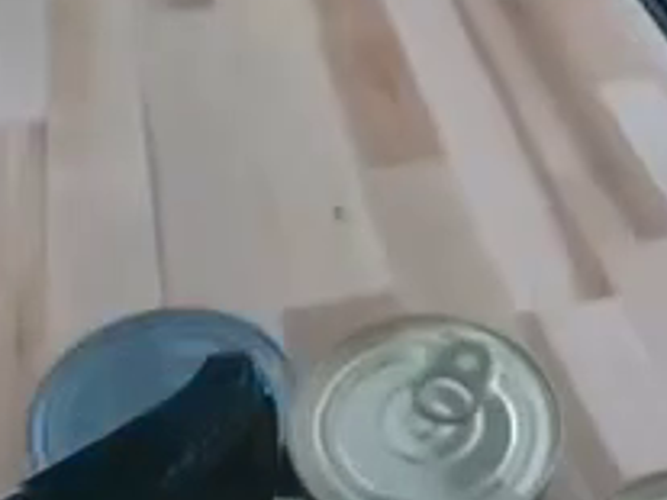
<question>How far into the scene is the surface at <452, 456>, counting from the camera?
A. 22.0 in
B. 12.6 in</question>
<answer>B.</answer>
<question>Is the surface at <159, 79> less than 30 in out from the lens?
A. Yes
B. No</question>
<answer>A.</answer>
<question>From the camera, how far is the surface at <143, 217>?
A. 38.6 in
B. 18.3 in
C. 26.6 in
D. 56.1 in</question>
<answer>B.</answer>
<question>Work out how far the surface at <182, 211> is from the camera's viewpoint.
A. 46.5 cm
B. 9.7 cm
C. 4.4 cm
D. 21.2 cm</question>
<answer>A.</answer>
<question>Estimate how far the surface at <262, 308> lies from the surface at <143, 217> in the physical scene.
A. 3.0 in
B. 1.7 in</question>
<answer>A.</answer>
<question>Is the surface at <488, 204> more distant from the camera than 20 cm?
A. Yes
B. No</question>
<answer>A.</answer>
